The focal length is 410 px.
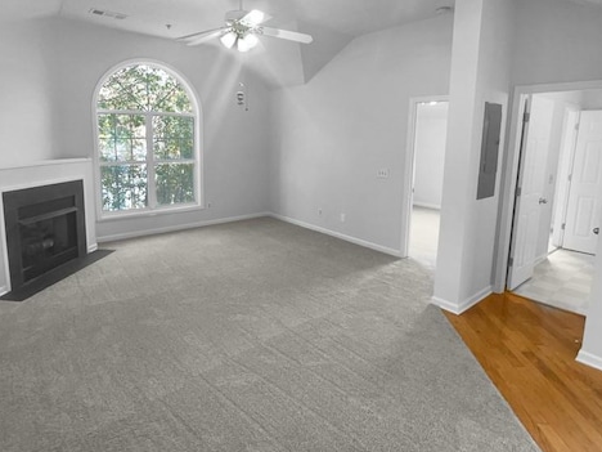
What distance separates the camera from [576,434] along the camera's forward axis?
2295mm

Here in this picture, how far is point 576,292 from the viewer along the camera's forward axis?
14.1ft

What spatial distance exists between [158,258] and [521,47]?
178 inches

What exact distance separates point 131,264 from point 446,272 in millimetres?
3511

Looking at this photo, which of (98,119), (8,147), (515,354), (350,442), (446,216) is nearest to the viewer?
(350,442)

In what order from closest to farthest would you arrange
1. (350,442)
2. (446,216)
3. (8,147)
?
(350,442), (446,216), (8,147)

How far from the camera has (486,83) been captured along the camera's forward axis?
3496 millimetres

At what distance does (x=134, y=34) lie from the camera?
18.4 ft

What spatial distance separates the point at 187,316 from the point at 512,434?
2498 millimetres

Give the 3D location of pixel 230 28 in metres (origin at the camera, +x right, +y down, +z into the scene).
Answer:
(-0.64, -1.78, 3.62)

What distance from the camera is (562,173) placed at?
575cm

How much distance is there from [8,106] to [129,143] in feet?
5.73

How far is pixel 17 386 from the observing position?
2505mm

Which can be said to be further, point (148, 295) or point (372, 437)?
point (148, 295)

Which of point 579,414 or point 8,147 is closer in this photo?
point 579,414

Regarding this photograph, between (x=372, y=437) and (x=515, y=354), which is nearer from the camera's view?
(x=372, y=437)

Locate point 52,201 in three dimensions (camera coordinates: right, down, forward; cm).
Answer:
(-282, -28, 454)

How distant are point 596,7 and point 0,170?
5.38 meters

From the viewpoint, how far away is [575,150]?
218 inches

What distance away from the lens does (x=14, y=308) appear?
3.59m

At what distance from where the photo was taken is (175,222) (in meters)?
6.55

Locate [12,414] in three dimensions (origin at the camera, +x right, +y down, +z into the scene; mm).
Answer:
(-1611, 1045, 2266)

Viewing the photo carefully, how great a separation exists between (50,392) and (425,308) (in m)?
2.98
